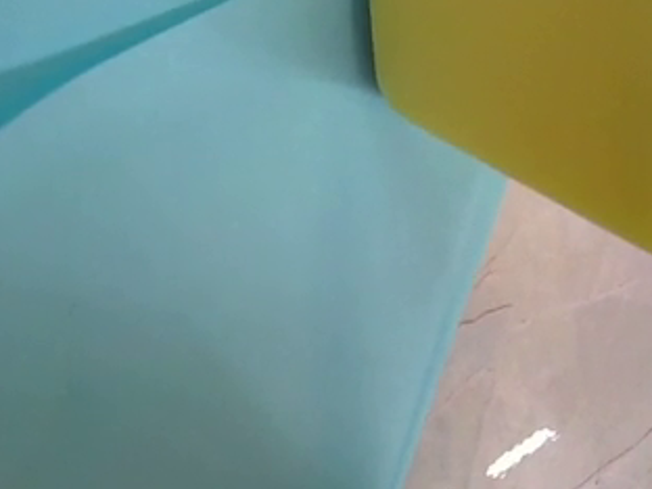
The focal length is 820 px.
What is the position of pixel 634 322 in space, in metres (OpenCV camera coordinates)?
(0.049, 0.012, 0.126)

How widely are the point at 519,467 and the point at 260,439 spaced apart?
0.155 feet

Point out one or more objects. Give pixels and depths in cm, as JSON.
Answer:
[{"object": "paper", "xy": [138, 331], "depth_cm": 7.1}]

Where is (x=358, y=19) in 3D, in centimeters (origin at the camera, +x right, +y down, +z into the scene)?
(0.3, -2.2, 8.1)

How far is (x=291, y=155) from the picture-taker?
0.079 metres

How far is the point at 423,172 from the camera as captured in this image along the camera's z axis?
0.297ft

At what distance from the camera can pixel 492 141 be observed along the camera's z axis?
6.6cm

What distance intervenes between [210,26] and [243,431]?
38 millimetres

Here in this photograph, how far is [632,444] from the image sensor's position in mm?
133

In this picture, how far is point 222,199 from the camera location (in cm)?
7.5

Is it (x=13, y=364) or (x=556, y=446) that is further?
(x=556, y=446)

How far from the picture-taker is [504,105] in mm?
64

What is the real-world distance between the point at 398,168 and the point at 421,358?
0.023 metres

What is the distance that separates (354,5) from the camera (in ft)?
0.265

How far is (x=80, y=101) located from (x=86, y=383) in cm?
2.3

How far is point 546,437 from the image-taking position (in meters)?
0.116

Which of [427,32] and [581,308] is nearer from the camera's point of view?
[427,32]
